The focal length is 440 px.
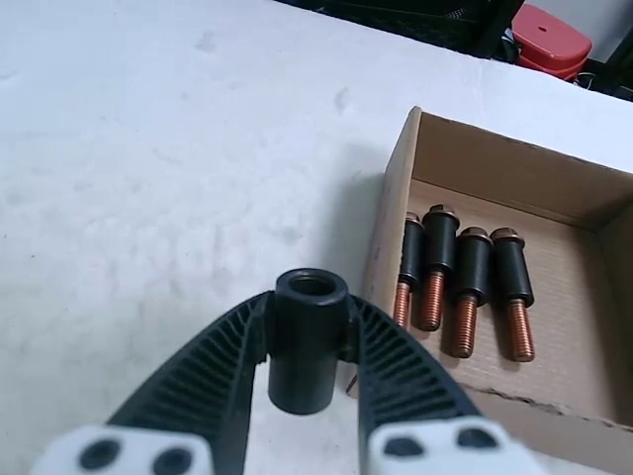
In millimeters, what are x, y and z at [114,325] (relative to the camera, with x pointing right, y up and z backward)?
(-91, -37, -192)

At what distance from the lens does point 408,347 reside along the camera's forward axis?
105mm

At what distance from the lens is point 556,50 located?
1.207 m

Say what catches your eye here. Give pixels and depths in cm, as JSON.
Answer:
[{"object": "box", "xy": [396, 198], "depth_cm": 21.0}, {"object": "black sleeve", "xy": [305, 341], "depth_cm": 12.6}]

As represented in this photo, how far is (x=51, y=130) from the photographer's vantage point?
0.257 m

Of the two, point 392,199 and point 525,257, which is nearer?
point 392,199

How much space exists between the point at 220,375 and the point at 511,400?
114mm

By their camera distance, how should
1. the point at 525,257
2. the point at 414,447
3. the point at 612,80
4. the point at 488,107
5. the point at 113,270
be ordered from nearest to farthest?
the point at 414,447, the point at 113,270, the point at 525,257, the point at 488,107, the point at 612,80

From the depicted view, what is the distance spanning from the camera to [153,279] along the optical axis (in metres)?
0.209

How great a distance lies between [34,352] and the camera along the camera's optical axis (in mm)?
179

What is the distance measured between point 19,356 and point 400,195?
171 millimetres

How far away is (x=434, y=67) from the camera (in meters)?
0.390

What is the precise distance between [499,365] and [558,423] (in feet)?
0.162

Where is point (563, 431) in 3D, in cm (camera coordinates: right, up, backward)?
(9.2, -7.5, -17.4)

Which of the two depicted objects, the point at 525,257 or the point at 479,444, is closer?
the point at 479,444

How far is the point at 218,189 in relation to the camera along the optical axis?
0.827 feet

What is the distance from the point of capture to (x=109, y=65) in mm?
304

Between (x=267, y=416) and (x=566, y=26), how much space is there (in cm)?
153.2
